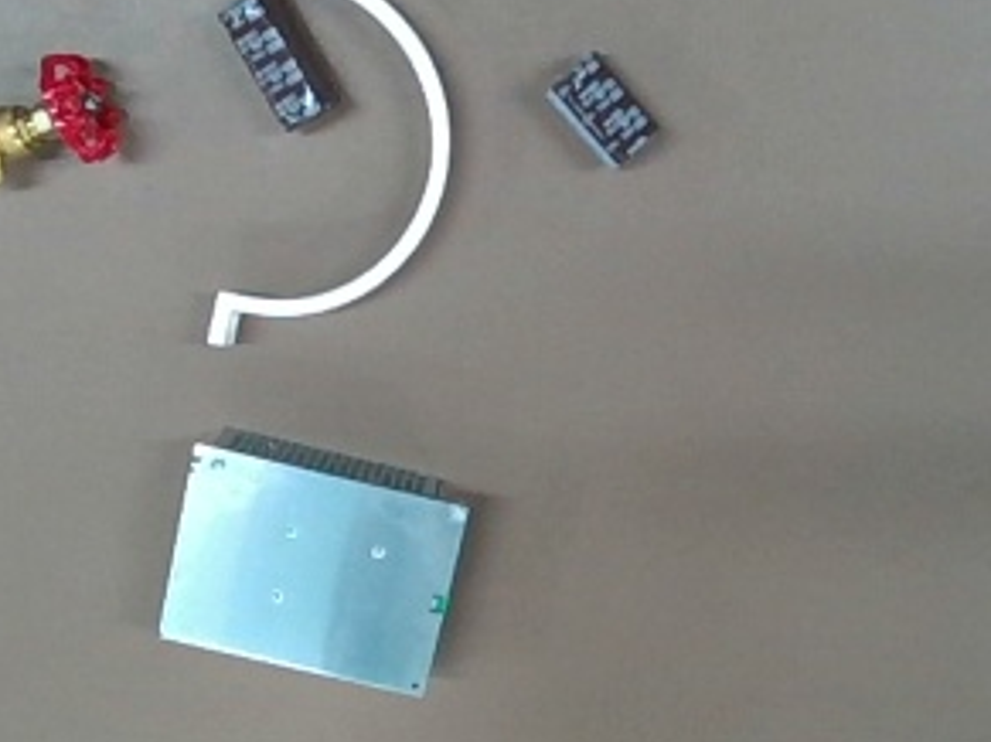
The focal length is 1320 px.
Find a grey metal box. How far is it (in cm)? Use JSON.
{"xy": [311, 556], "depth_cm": 61.7}
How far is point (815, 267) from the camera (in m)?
0.623
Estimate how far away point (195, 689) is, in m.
0.669
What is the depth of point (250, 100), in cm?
61.6
